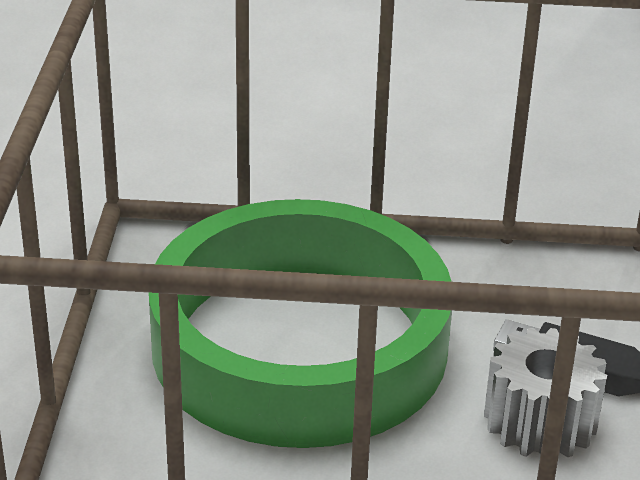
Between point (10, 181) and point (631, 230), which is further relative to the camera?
point (631, 230)

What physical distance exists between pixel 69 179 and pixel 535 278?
0.526 ft

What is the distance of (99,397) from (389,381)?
89mm

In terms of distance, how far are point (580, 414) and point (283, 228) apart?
0.12 meters

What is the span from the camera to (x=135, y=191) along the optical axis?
53.4 centimetres

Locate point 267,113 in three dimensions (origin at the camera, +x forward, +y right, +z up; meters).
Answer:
(0.580, -0.021, 0.050)

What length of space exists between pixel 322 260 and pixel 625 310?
0.18m

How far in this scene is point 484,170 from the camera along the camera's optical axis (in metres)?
0.55

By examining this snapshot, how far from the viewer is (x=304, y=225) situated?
485 millimetres

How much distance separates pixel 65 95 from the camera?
428mm

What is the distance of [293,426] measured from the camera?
1.387ft

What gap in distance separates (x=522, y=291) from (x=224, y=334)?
0.523 ft

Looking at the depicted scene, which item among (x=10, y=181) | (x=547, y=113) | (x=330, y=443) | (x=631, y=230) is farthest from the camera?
(x=547, y=113)

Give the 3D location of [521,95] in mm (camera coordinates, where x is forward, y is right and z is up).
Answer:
(478, 65, 47)

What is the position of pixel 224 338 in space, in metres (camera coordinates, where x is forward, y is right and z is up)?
(0.467, -0.030, -0.031)

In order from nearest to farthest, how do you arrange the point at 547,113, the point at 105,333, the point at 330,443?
the point at 330,443
the point at 105,333
the point at 547,113

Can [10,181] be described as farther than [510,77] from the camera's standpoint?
No

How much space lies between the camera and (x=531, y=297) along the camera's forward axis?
32.9 cm

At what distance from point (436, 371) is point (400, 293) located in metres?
0.12

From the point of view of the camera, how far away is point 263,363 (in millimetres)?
421

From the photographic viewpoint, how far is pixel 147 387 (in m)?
0.45

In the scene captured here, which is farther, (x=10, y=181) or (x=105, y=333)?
(x=105, y=333)

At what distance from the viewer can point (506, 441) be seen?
0.43 meters
